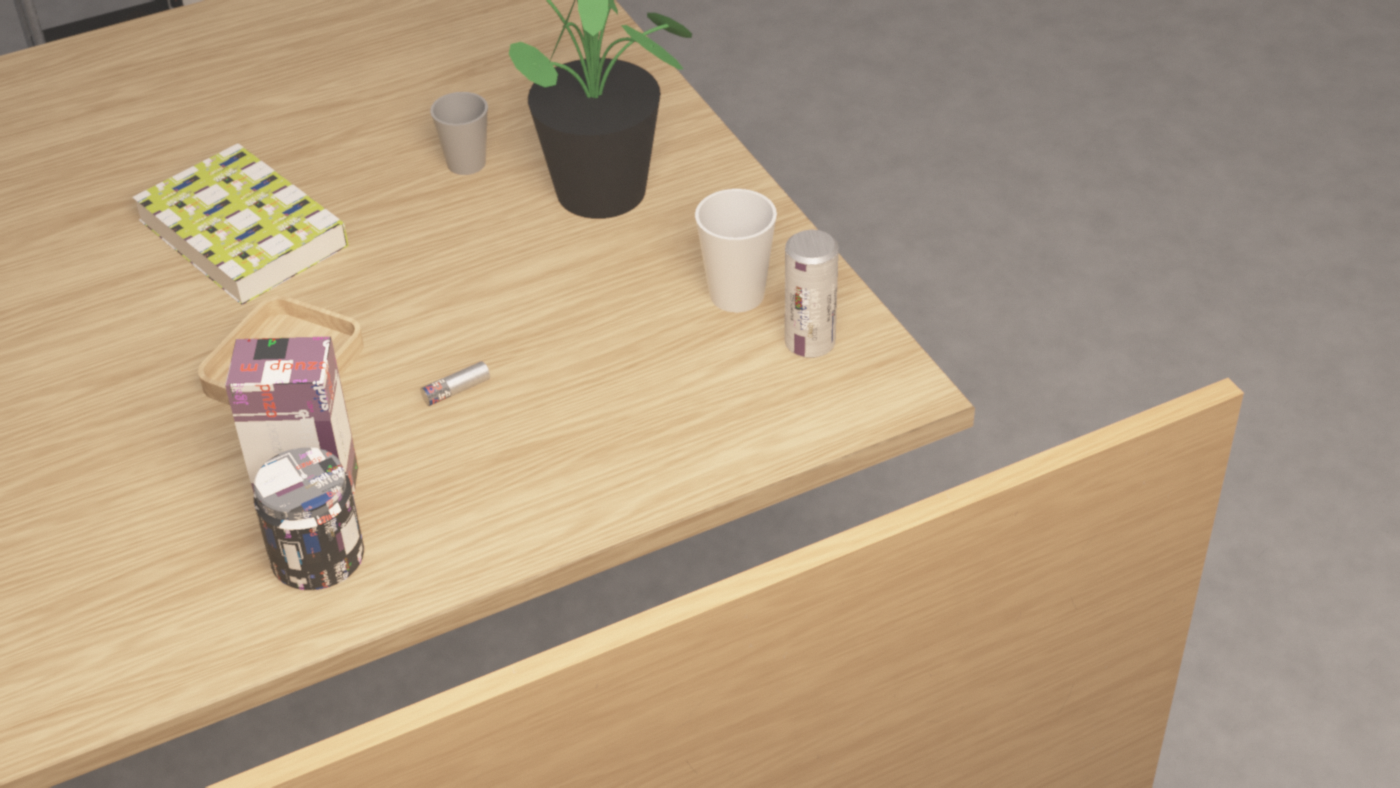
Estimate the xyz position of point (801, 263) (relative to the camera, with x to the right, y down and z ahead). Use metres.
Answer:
(0.100, -0.129, 1.937)

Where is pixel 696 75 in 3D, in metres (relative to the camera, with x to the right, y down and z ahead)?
(-0.006, -0.586, 3.607)

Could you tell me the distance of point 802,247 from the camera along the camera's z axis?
194.6 centimetres

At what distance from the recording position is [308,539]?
1.76 metres

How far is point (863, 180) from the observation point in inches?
132.61

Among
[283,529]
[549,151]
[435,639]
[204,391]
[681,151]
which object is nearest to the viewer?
[283,529]

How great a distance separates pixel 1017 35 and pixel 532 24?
1450 mm

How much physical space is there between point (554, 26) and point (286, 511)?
957 mm

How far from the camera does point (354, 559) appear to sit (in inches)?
71.42

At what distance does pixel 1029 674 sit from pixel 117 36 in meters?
1.49

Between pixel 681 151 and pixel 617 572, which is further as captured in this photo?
pixel 617 572

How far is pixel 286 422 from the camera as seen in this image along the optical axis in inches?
70.71

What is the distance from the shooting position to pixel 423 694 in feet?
8.51

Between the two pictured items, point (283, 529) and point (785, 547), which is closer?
point (283, 529)

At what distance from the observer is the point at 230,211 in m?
2.17

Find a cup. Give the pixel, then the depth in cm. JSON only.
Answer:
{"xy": [736, 246], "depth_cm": 200.4}

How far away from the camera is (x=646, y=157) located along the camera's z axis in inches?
85.38

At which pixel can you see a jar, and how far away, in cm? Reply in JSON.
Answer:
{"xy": [308, 518], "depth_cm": 174.7}

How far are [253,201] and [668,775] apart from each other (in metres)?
0.97
